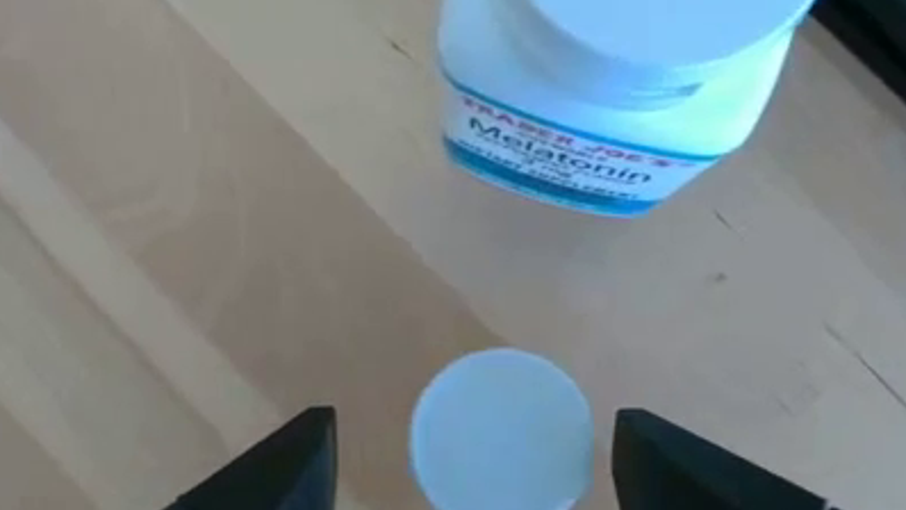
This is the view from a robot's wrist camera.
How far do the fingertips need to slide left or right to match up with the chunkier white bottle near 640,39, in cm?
right 1.5 centimetres
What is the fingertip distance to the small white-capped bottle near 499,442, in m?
0.014 metres
